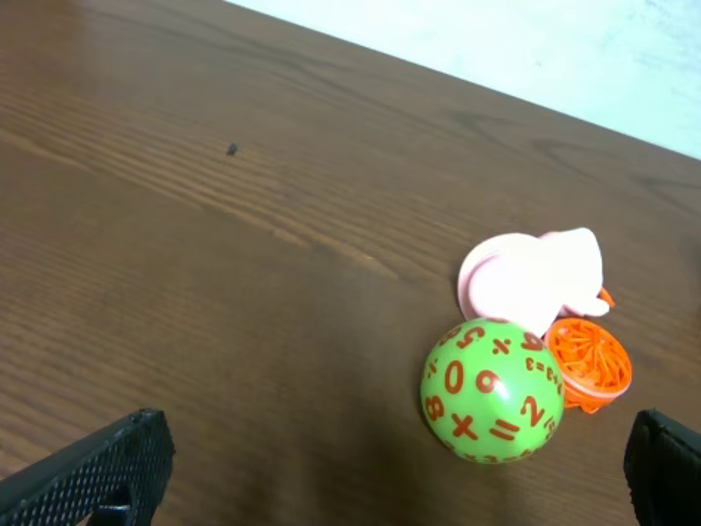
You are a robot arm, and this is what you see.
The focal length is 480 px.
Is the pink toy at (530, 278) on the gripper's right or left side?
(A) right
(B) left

A

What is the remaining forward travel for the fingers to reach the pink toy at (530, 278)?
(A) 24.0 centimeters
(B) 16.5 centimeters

B

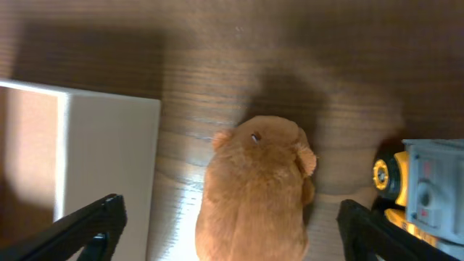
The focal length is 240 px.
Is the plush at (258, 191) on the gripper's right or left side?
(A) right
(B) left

A

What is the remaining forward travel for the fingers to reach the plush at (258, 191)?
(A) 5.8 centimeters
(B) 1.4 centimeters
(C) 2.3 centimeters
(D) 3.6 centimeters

D

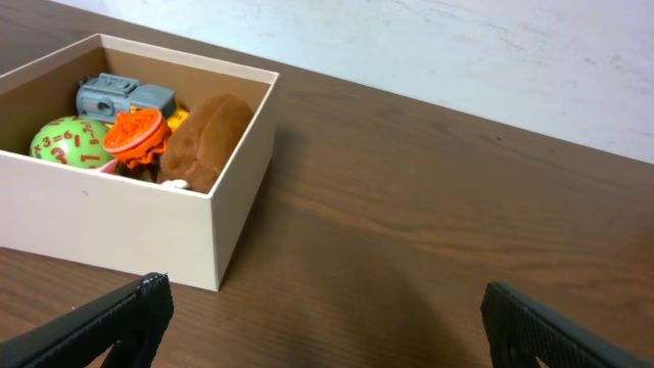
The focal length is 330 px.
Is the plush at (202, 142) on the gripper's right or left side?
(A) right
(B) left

B

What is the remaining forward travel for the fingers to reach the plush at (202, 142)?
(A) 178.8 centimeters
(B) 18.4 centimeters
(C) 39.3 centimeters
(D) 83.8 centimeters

B

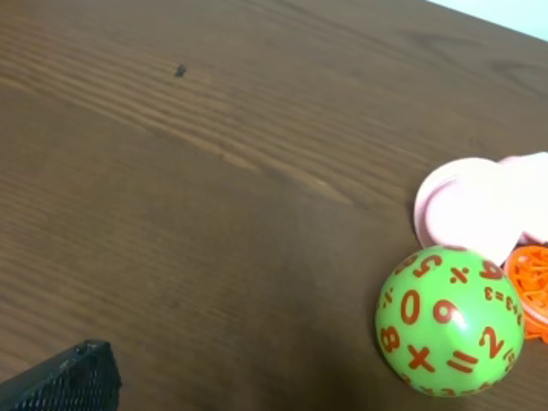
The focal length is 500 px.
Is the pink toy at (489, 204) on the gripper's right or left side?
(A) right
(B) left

A

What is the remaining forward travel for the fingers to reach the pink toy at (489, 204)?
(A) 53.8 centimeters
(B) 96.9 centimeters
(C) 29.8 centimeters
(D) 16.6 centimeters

D

